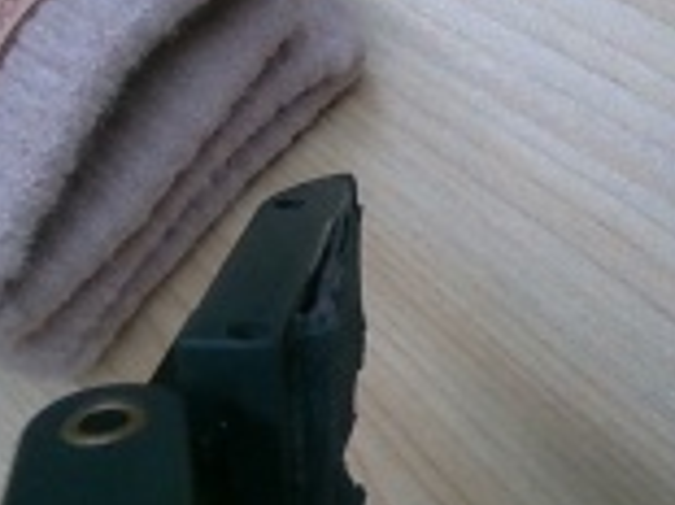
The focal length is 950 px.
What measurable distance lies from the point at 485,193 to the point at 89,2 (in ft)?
0.223

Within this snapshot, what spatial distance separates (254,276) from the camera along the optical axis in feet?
0.275

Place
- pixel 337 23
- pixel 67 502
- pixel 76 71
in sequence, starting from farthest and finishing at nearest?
pixel 337 23
pixel 76 71
pixel 67 502

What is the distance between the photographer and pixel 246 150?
0.160m

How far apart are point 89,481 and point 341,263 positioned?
3.5cm

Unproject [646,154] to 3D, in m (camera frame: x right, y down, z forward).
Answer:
(0.053, -0.017, 0.155)

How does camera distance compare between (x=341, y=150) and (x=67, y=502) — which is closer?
(x=67, y=502)

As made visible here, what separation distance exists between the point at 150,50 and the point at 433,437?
0.071 metres

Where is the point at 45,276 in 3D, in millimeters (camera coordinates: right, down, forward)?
(-41, 3, 144)

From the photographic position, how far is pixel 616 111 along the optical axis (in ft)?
0.520

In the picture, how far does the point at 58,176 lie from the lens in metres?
0.134

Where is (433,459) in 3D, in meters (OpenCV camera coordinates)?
(0.015, 0.031, 0.146)

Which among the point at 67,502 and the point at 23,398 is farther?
the point at 23,398

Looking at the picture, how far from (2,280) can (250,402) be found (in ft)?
0.247

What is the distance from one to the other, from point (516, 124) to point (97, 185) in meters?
0.069

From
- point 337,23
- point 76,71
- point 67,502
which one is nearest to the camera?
point 67,502

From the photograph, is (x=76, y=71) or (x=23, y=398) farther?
(x=23, y=398)

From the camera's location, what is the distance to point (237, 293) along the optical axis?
0.080 metres

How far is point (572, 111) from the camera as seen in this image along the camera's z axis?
160 millimetres

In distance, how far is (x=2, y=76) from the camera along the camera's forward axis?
0.136m

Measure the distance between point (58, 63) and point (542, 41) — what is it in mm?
82

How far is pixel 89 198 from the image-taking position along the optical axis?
0.146 m

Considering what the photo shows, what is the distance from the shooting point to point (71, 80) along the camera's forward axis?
13.2cm
